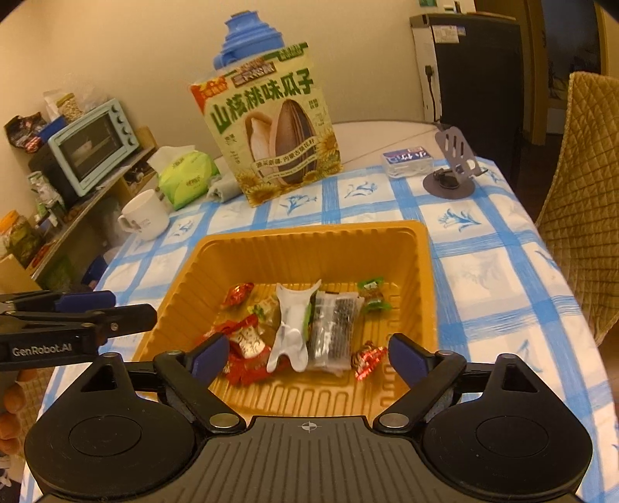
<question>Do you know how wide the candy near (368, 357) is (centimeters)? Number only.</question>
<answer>2.9</answer>
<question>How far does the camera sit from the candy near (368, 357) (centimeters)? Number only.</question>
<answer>22.7</answer>
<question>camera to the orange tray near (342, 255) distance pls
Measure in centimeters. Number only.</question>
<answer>31.2</answer>
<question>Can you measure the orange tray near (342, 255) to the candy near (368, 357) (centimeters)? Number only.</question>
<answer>12.2</answer>
